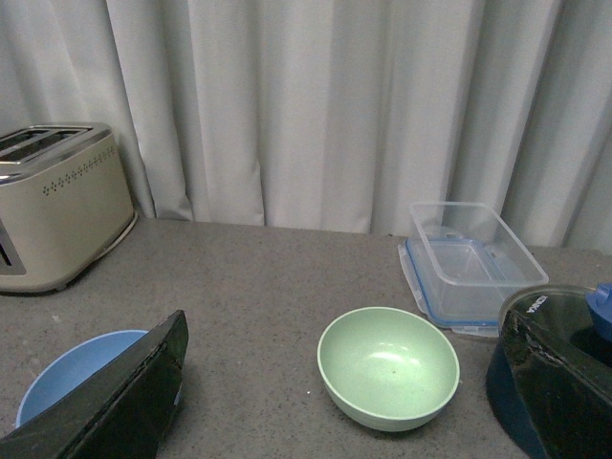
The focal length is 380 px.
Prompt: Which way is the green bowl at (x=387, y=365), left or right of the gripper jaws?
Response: Right

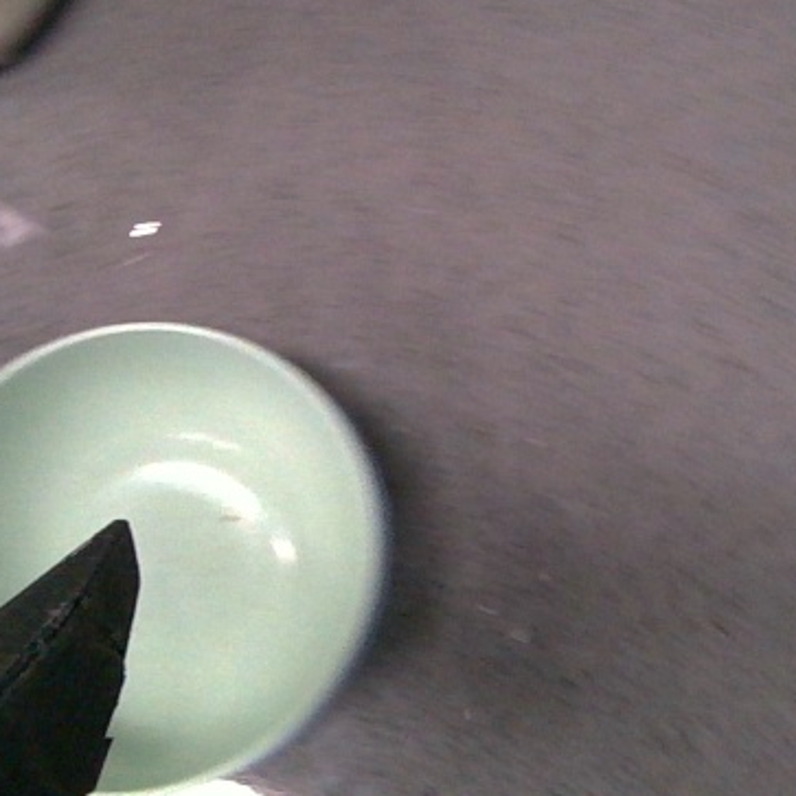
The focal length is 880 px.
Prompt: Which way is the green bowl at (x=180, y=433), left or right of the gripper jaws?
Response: Left

